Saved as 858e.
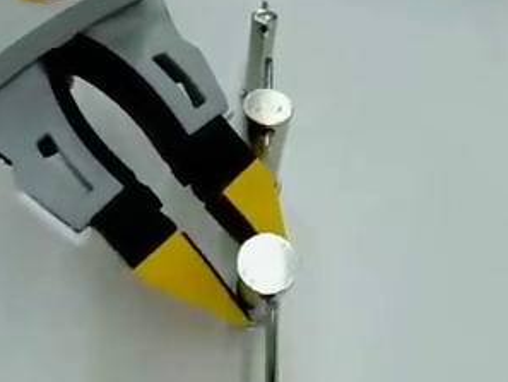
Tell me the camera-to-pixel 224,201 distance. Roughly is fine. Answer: 0.13 m
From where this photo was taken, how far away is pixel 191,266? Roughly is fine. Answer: 0.12 m
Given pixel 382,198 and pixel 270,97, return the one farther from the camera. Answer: pixel 382,198
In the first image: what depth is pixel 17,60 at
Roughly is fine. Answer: 0.09 m
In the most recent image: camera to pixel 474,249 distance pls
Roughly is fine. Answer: 0.19 m
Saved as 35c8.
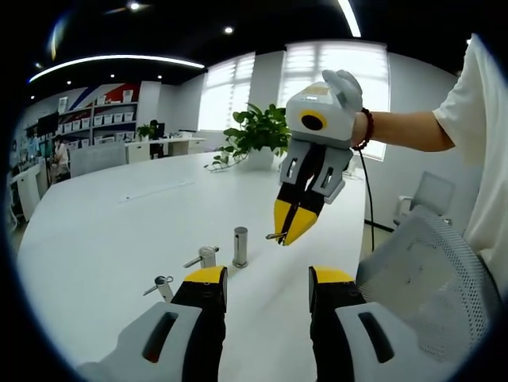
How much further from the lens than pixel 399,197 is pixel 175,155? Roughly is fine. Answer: 1.91 m
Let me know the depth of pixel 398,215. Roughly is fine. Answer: 1.38 m
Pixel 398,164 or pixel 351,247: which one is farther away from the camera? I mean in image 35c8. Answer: pixel 398,164
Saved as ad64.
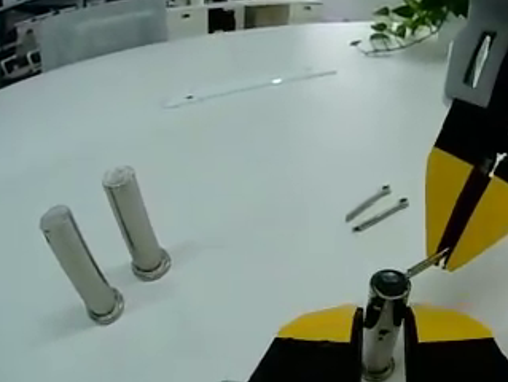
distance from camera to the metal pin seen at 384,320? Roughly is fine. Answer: 0.11 m
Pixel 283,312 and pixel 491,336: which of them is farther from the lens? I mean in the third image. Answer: pixel 283,312
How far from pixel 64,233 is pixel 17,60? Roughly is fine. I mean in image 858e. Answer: 0.11 m
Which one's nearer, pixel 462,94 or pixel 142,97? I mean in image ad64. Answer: pixel 462,94
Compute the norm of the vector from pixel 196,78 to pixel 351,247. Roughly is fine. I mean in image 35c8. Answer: 5.15 m
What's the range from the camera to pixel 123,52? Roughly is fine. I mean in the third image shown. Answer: 0.88 m
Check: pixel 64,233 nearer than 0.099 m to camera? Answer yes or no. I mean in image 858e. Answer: no
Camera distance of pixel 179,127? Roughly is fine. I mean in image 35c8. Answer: 4.35 m
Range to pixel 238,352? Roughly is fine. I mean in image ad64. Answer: 0.15 m
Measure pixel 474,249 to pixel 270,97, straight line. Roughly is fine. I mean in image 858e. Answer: 0.15 m
